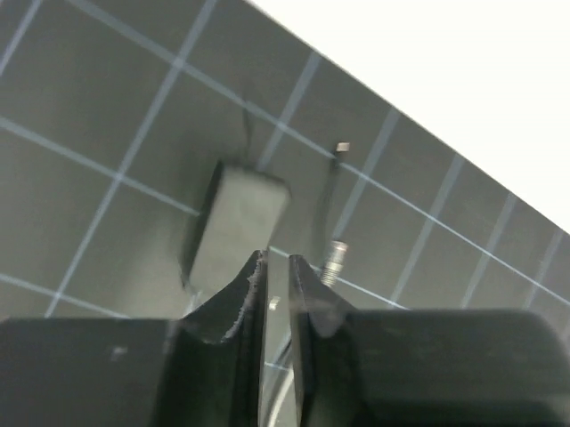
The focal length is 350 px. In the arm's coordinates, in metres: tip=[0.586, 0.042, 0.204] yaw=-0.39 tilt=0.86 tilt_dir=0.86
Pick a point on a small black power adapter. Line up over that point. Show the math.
Small black power adapter: pixel (236, 222)
Where the gripper would land: (211, 222)
Error right in the image ≈ 0.023 m
Error up in the image ≈ -0.001 m
Image right, in the arm's axes = (cos(yaw), sin(yaw)) = (cos(-0.39), sin(-0.39)) = (0.925, -0.380)
Image up, in the arm's axes = (-sin(yaw), cos(yaw)) = (0.380, 0.925)
Move = error right × image right + error up × image up = 0.023 × (0.925, -0.380) + (-0.001) × (0.380, 0.925) = (0.021, -0.010) m
Target = tip + move = (0.586, 0.042) + (0.021, -0.010) = (0.607, 0.032) m
Length of the move = √(0.021² + (-0.010)²) = 0.023 m
Lined up before the move (within 0.02 m)? 0.023 ≥ 0.02, so no
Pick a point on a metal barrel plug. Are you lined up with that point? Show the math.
Metal barrel plug: pixel (335, 260)
Where the gripper would land: (211, 222)
Error right in the image ≈ 0.126 m
Error up in the image ≈ -0.044 m
Image right, in the arm's axes = (cos(yaw), sin(yaw)) = (cos(-0.39), sin(-0.39)) = (0.925, -0.380)
Image up, in the arm's axes = (-sin(yaw), cos(yaw)) = (0.380, 0.925)
Move = error right × image right + error up × image up = 0.126 × (0.925, -0.380) + (-0.044) × (0.380, 0.925) = (0.100, -0.089) m
Target = tip + move = (0.586, 0.042) + (0.100, -0.089) = (0.686, -0.047) m
Length of the move = √(0.100² + (-0.089)²) = 0.134 m
Lined up (within 0.02 m)? 0.134 ≥ 0.02, so no
